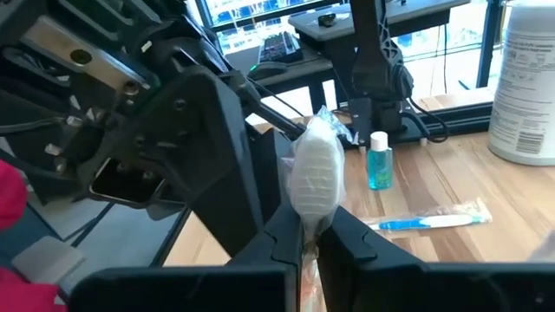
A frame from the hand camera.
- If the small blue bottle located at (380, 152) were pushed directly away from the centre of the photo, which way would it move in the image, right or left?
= right
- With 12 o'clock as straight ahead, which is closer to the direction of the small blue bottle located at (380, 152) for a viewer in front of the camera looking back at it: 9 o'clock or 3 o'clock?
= 9 o'clock
